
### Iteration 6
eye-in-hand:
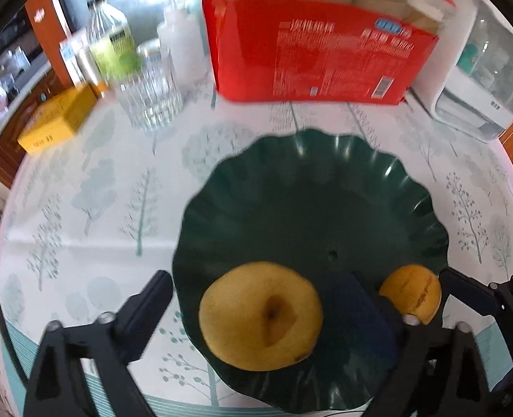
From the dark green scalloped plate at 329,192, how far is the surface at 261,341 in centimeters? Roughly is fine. Approx. 14 centimeters
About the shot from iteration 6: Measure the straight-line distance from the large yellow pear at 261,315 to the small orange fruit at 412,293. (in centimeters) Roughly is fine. Approx. 10 centimeters
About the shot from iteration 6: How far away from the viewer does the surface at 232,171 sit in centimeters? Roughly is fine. Approx. 18 centimeters

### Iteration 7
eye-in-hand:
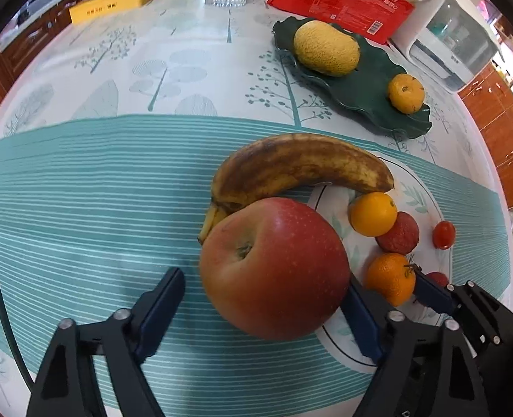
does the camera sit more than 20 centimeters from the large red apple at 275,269 No

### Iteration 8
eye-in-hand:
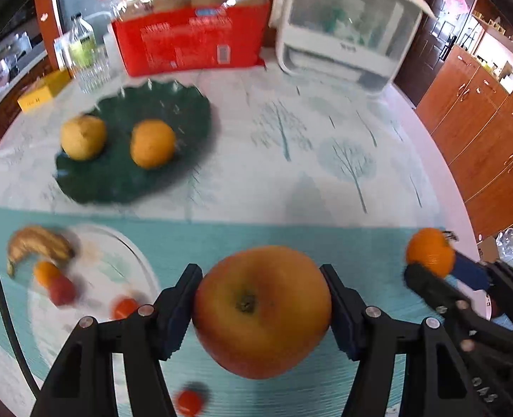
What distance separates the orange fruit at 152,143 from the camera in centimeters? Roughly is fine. Approx. 20 centimeters

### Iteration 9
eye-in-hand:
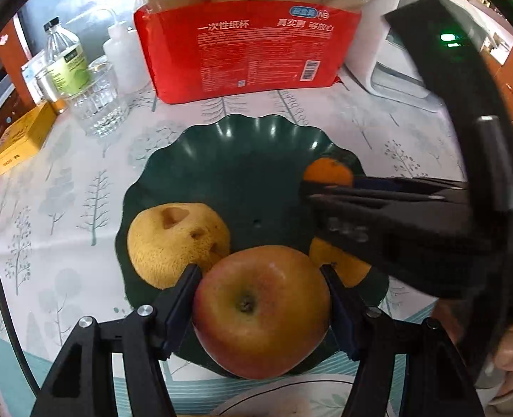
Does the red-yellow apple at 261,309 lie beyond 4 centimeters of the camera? Yes

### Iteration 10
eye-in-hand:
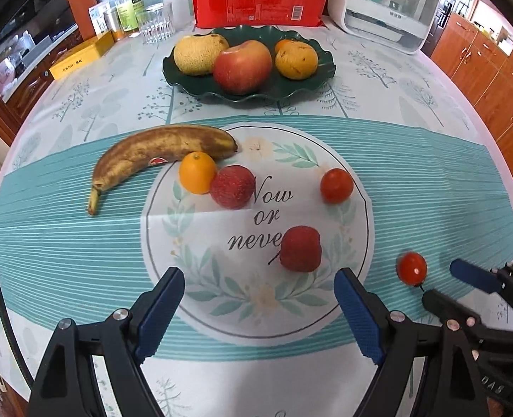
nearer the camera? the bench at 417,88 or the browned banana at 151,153 The browned banana
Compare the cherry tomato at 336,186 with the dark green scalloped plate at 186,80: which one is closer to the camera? The cherry tomato
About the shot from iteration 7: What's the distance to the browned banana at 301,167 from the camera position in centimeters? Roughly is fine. Approx. 13 centimeters
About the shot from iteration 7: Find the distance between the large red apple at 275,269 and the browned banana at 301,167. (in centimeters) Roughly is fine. Approx. 7 centimeters
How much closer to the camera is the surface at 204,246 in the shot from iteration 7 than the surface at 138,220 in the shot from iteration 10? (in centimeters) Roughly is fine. 8 centimeters
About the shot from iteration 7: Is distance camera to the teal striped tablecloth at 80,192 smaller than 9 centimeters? No
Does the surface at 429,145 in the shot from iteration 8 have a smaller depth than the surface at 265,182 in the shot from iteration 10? No
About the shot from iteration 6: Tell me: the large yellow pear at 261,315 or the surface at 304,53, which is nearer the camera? The large yellow pear at 261,315
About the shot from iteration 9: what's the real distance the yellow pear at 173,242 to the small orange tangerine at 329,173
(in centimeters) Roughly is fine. Approx. 12 centimeters
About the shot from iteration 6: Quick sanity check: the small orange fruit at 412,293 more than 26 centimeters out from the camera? No
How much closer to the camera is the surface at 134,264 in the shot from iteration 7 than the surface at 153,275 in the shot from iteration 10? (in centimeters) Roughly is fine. 4 centimeters
